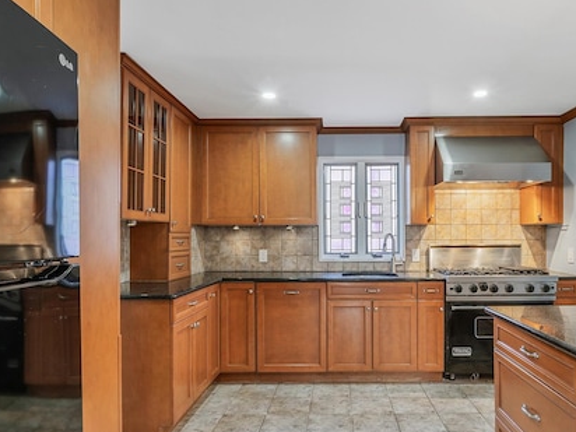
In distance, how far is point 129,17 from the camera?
2.15 metres

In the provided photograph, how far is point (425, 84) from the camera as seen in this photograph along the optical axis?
9.01 feet

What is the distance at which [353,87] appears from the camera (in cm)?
287

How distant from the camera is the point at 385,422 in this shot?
2503 millimetres

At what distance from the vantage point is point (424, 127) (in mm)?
3538

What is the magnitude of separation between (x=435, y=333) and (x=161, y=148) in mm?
2716

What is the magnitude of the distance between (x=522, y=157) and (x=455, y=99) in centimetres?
84

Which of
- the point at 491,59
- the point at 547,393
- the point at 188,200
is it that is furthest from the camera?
the point at 188,200

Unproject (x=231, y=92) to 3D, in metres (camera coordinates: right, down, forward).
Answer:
(-0.41, -0.94, 3.10)

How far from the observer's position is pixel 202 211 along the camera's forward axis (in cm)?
377

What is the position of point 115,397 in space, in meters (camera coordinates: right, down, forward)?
(-0.63, 0.68, 1.49)

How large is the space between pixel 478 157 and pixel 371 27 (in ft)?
5.82

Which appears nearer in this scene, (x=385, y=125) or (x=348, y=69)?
(x=348, y=69)

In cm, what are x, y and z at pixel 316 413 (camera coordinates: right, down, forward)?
(22, 145, 272)

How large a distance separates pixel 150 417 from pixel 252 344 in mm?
1022

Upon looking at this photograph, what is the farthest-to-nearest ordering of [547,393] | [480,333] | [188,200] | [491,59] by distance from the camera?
[188,200] > [480,333] > [491,59] > [547,393]

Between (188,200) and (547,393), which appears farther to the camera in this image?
(188,200)

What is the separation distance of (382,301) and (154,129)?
2.27 meters

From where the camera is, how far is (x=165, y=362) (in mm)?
2506

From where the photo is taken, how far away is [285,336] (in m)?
3.32

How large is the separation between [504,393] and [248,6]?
2211mm

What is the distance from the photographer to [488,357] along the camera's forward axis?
120 inches
